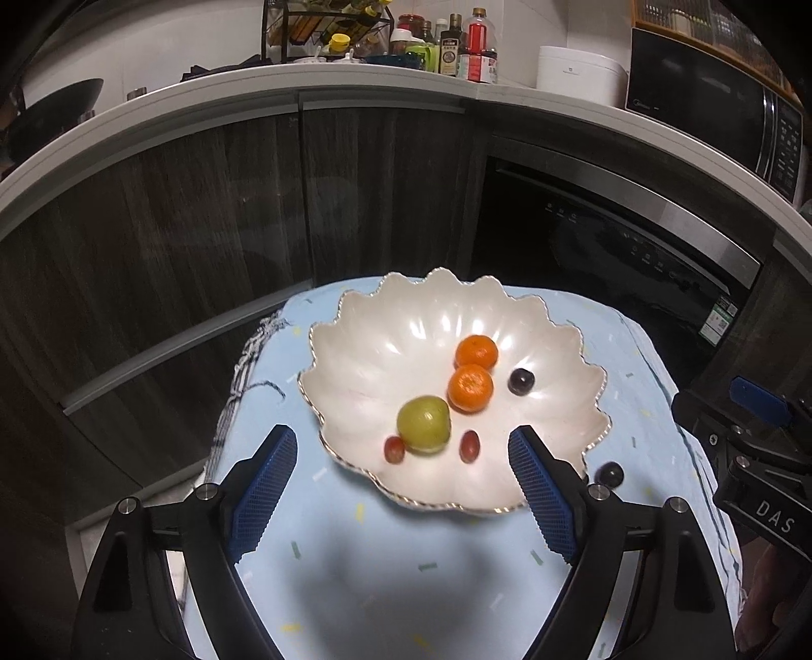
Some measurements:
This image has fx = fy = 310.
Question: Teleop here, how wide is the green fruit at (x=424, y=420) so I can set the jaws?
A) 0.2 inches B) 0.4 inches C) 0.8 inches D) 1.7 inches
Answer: D

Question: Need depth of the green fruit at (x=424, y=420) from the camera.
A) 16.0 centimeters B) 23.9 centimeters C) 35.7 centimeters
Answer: B

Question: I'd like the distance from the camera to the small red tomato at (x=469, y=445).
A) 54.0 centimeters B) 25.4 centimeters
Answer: B

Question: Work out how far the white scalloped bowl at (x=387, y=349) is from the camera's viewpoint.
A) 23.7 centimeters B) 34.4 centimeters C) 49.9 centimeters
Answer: B

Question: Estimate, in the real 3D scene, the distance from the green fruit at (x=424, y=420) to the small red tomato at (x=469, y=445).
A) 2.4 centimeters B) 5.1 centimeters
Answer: B

